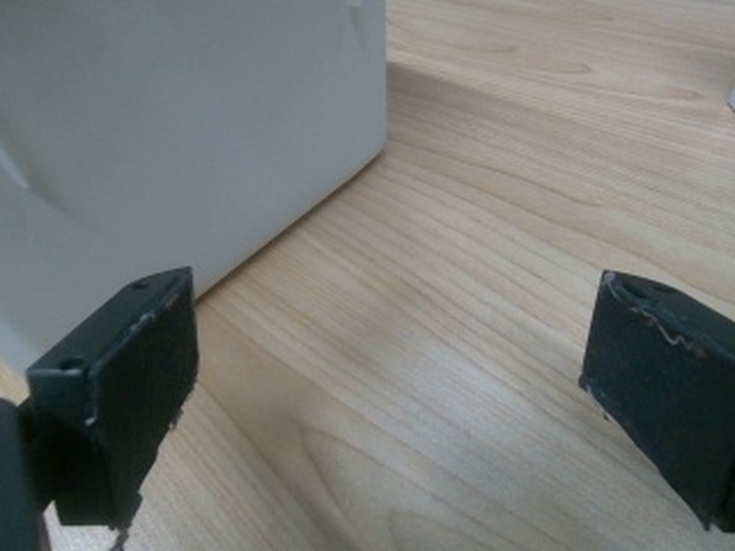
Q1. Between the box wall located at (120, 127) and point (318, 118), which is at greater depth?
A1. Point (318, 118)

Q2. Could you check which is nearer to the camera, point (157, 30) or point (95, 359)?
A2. Point (95, 359)

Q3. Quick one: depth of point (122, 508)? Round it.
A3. 7 cm

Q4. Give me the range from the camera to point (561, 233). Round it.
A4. 18 cm

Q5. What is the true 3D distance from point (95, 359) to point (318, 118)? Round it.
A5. 12 cm

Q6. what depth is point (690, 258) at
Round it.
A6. 16 cm

